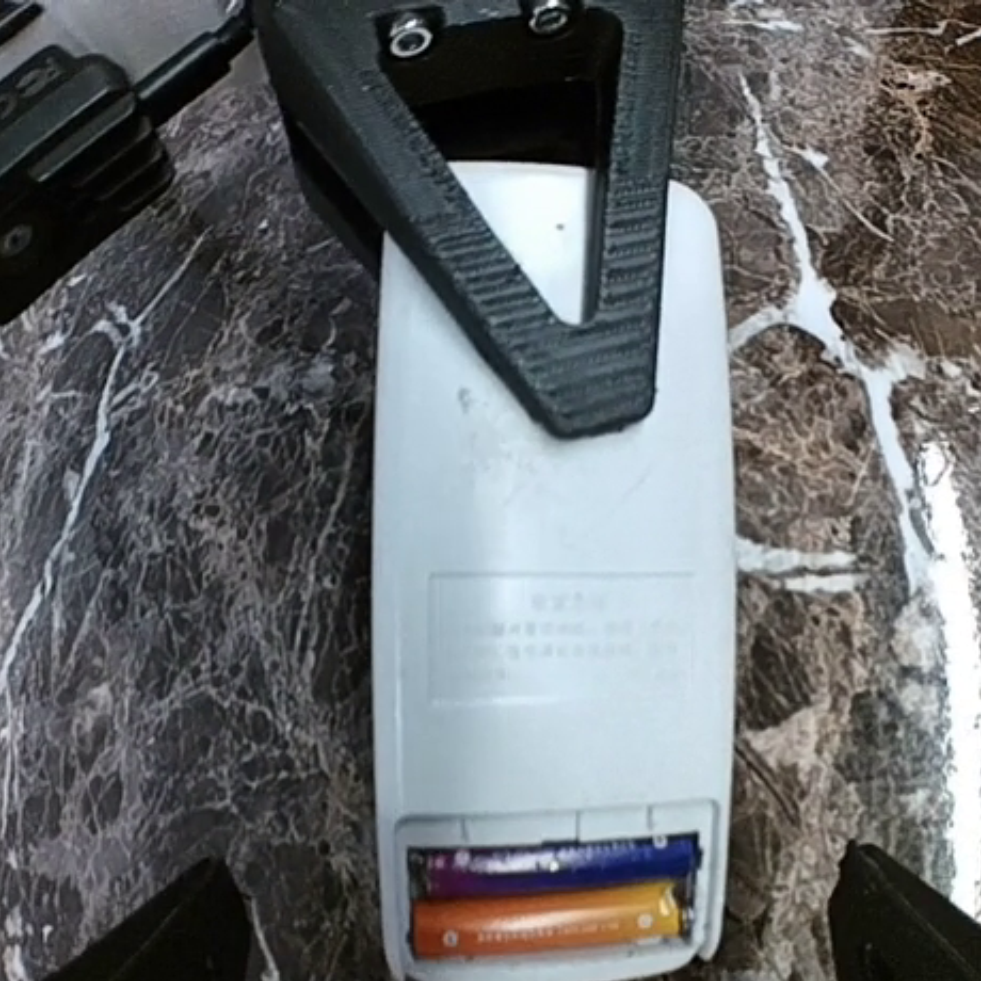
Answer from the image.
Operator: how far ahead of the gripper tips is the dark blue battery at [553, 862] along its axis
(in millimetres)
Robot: about 7mm
